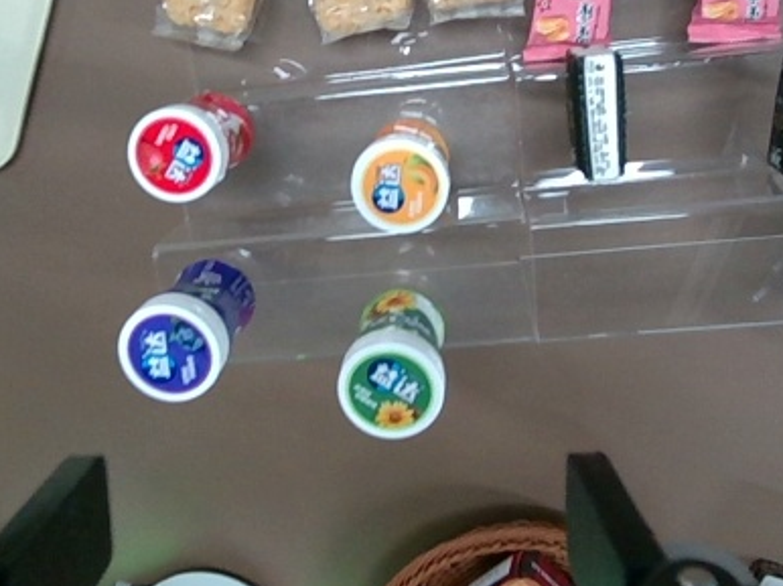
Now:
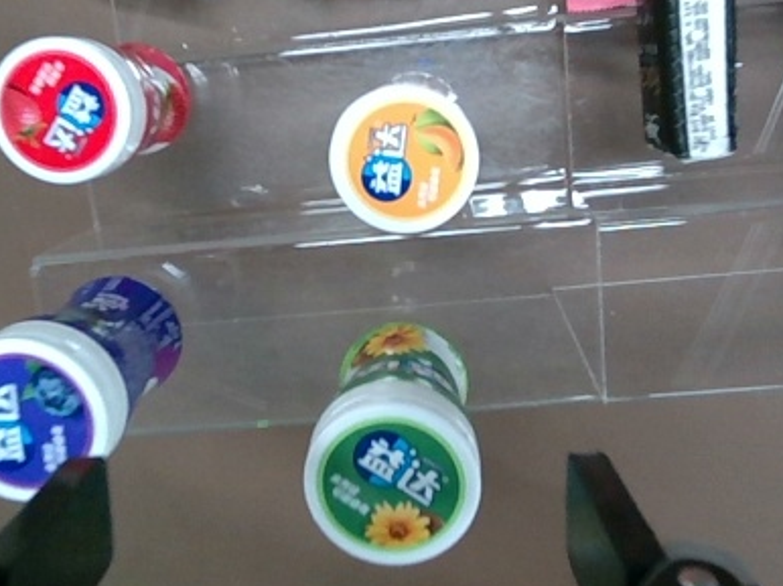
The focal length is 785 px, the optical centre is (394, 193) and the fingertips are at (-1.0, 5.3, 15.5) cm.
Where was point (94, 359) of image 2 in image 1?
[209, 317]
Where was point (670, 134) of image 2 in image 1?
[581, 163]
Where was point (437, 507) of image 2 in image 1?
[417, 404]
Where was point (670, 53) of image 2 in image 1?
[580, 110]
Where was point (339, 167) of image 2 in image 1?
[357, 190]
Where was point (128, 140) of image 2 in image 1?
[219, 174]
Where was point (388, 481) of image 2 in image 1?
[388, 388]
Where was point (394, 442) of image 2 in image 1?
[392, 365]
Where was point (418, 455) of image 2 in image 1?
[407, 372]
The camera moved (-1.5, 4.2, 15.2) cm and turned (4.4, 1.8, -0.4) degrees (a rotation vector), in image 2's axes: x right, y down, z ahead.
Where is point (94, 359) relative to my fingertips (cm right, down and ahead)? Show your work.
In image 1: (209, 317)
Lens distortion: small
With the camera's turn undone = (209, 317) rotated by (-4.4, -1.8, 0.4) degrees = (179, 380)
Disparity in x = 179 - 94 = 85 px
Pixels from centre = 179 - 394 = -215 px
Depth = (focal length * move right - pixels from centre * move ahead) / disparity = (785 * (-1.5) - (-215) * 15.2) / 85 = (-1177.5 - (-3268)) / 85 = 2090.5 / 85 = 24.6 cm
Right of the camera = (x - centre x) * depth / focal length = (94 - 394) * 24.6 / 785 = -9.4 cm
Down from the camera = (y - centre y) * depth / focal length = (359 - 193) * 24.6 / 785 = 5.2 cm
Offset = (right, down, depth) - fingertips = (-9.4, 5.2, 24.6) - (-1.0, 5.3, 15.5) = (-8.4, -0.1, 9.1) cm
If I closed now, would that point be between the fingertips? no
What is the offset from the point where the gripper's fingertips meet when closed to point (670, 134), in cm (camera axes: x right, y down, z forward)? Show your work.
In image 1: (581, 163)
Lens distortion: small
With the camera's turn undone = (581, 163) rotated by (-4.4, -1.8, 0.4) degrees = (555, 225)
Disparity in x = 555 - 670 = -115 px
Pixels from centre = 555 - 394 = 161 px
Depth = (focal length * move right - pixels from centre * move ahead) / disparity = (785 * (-1.5) - 161 * 15.2) / (-115) = (-1177.5 - 2447.2) / (-115) = -3624.7 / (-115) = 31.5 cm
Right of the camera = (x - centre x) * depth / focal length = (670 - 394) * 31.5 / 785 = 11.1 cm
Down from the camera = (y - centre y) * depth / focal length = (134 - 193) * 31.5 / 785 = -2.4 cm
Offset = (right, down, depth) - fingertips = (11.1, -2.4, 31.5) - (-1.0, 5.3, 15.5) = (12.1, -7.7, 16.0) cm
If I closed now, would that point be between the fingertips? no
